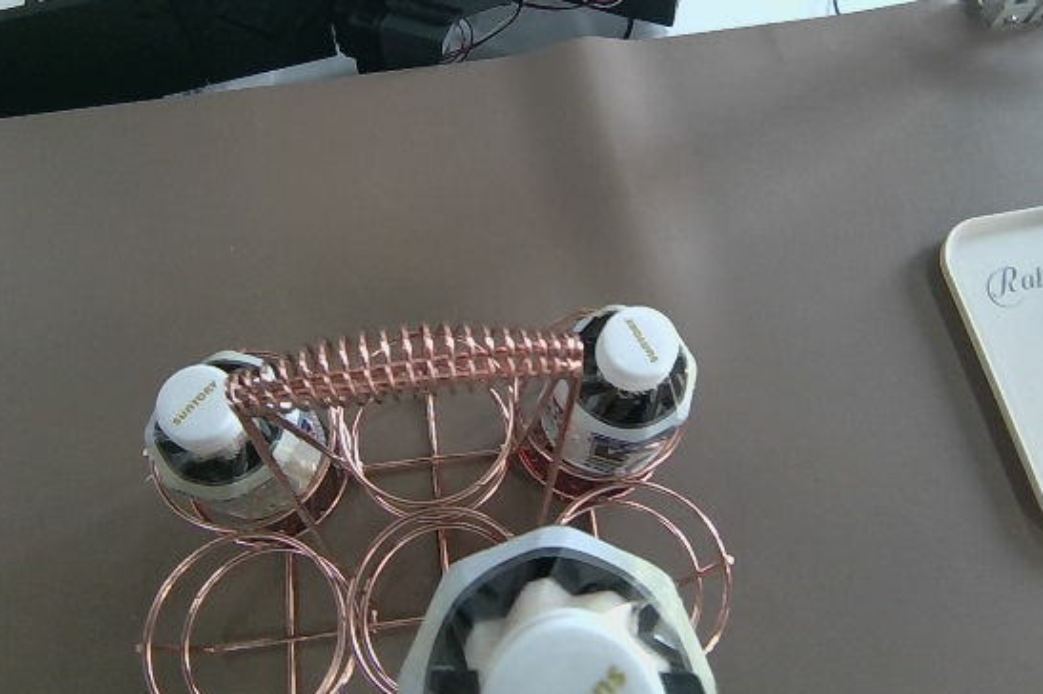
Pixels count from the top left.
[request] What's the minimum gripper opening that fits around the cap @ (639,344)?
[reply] My estimate is 3.1 cm.
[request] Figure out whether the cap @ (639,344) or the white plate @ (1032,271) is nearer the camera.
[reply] the cap
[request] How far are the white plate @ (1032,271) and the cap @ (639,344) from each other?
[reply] Straight line: 39.8 cm.
